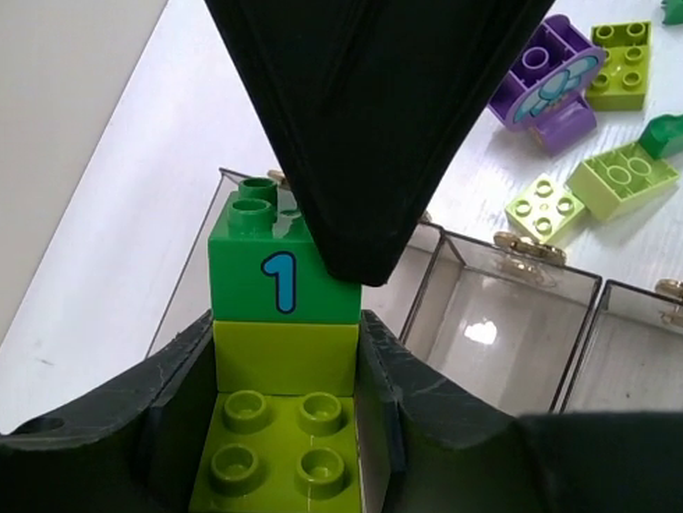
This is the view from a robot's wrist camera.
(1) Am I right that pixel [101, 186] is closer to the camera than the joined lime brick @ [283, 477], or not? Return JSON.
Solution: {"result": false}
